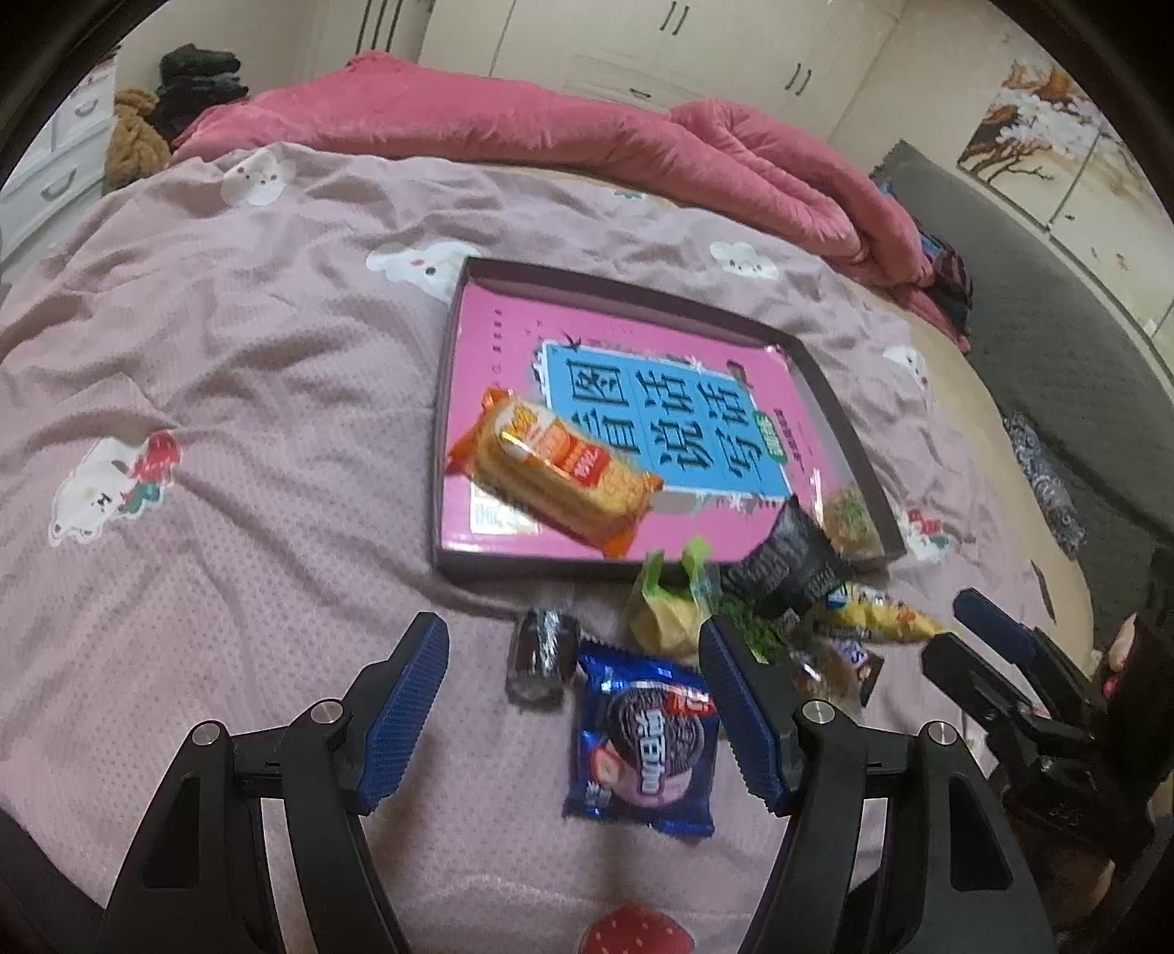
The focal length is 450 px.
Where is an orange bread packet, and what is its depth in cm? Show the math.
Pixel: (519, 448)
Edges: (474, 425), (642, 518)
Size in the image = √((642 − 474)² + (518 − 425)²) = 192 px
Real size ≈ 9.1 cm
Depth = focal length × real size / size in the image = 450 × 9.1 / 192 = 21.3 cm
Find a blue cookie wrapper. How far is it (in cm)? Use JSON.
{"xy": [646, 743], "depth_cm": 15.3}
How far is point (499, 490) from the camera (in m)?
0.217
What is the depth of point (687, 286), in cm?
37.2
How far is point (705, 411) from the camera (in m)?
0.302
